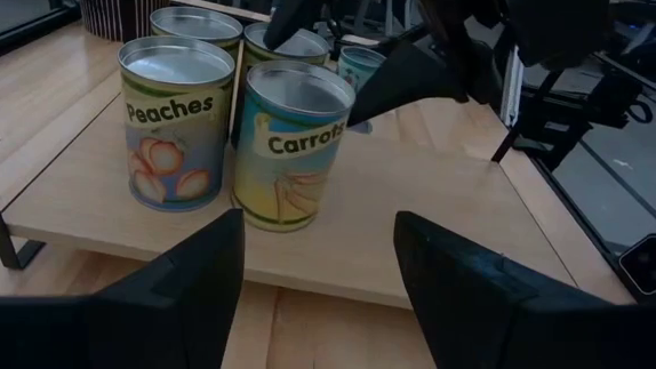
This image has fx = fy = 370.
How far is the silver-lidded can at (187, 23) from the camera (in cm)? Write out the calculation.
Actual span ~ 6.9 cm
Edge pixels: (153, 12), (239, 40)
Span in pixels = sqrt((239 - 153)**2 + (40 - 12)**2) = 90 px
Distance = focal length * actual span / span in pixels = 370 * 6.9 / 90 = 28.4 cm
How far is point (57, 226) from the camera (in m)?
0.225
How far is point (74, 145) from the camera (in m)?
0.285
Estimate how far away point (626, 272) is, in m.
0.363
